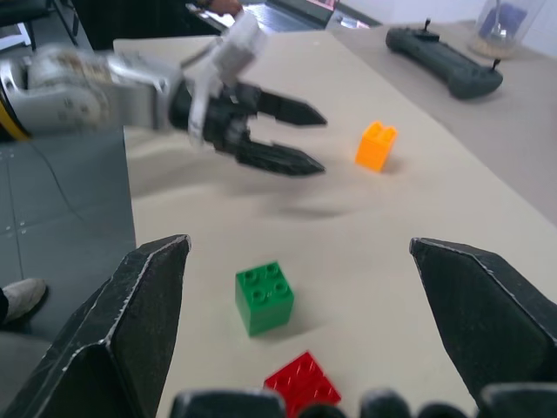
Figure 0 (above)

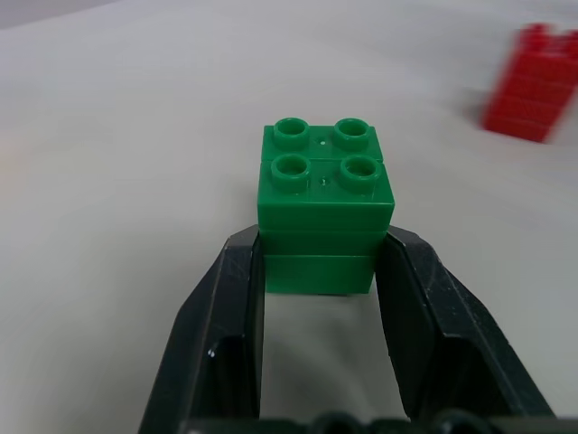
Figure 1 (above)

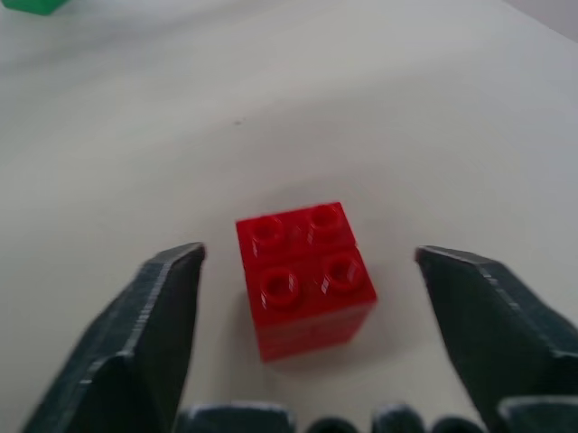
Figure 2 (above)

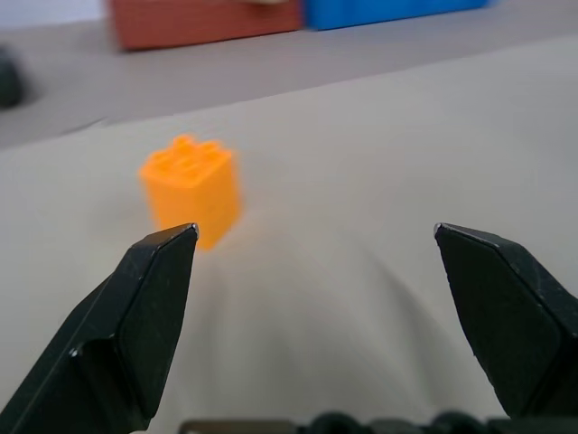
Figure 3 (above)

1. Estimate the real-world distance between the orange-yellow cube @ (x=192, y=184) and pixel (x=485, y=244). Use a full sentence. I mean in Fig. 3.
The orange-yellow cube @ (x=192, y=184) and pixel (x=485, y=244) sit about 0.116 m from each other.
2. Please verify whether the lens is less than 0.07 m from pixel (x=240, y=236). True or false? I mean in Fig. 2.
False.
